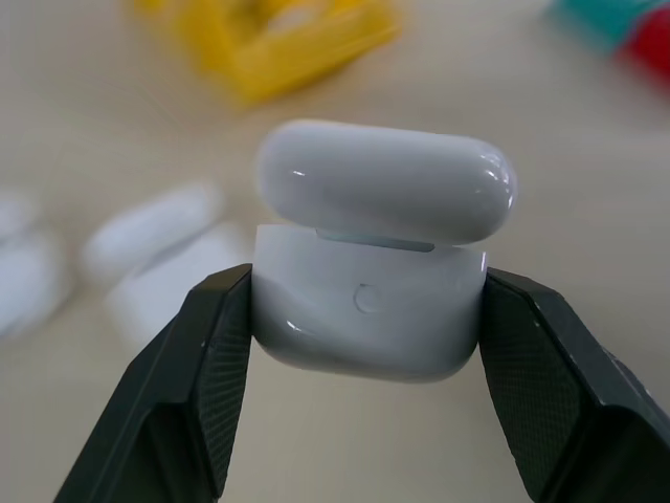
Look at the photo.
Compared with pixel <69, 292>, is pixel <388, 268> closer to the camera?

yes

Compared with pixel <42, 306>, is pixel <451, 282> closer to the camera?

yes

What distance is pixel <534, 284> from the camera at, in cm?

8.1 cm

